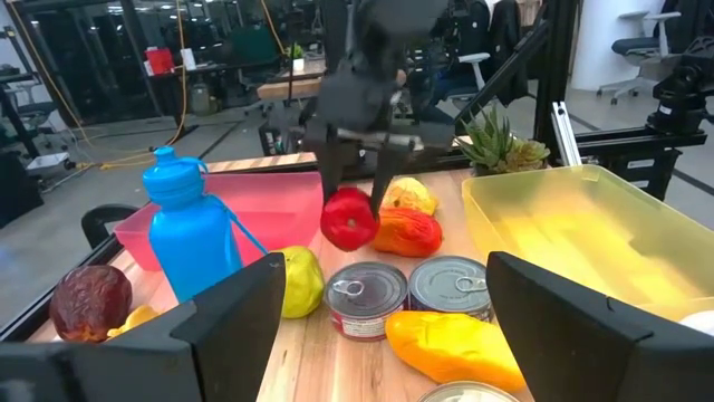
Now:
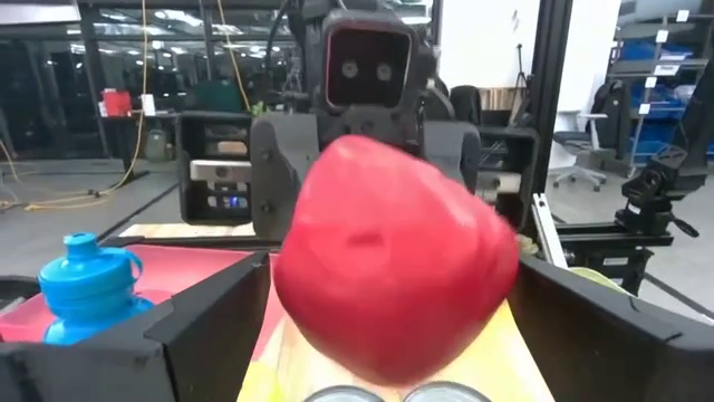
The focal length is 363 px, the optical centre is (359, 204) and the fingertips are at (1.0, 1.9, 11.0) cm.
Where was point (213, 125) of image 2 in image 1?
[250, 73]
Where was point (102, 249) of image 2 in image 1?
[179, 158]
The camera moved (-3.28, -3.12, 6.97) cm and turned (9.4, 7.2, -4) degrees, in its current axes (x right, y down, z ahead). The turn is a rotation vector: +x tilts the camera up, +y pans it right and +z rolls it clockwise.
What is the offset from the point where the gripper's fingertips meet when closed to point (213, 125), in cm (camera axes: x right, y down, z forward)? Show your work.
Same point in image 1: (250, 73)
Lens distortion: too large to triangulate
Estimated depth ≈ 18.7 cm
Right of the camera = (x - centre x) × depth / focal length = (213 - 359) × 18.7 / 363 = -7.5 cm
Down from the camera = (y - centre y) × depth / focal length = (125 - 204) × 18.7 / 363 = -4.1 cm
Offset = (right, down, depth) - fingertips = (-7.5, -4.1, 18.7) - (1.0, 1.9, 11.0) = (-8.5, -6.0, 7.7) cm
Between the fingers? no
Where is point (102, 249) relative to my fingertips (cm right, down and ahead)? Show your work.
Same point in image 1: (179, 158)
Lens distortion: small
With the camera's turn undone = (179, 158) rotated by (-9.4, -7.2, 4) degrees = (122, 202)
Parallax in y = 202 - 249 = -47 px
Pixels from centre = 202 - 204 = -2 px
Depth = (focal length × move down - pixels from centre × move ahead) / parallax = (363 × (-3.12) - (-2) × 6.97) / (-47) = (-1132.56 - (-13.94)) / (-47) = -1118.62 / (-47) = 23.8 cm
Right of the camera ≈ -17.1 cm
Down from the camera ≈ 3.0 cm
Offset = (right, down, depth) - fingertips = (-17.1, 3.0, 23.8) - (1.0, 1.9, 11.0) = (-18.1, 1.1, 12.8) cm
Between the fingers? no
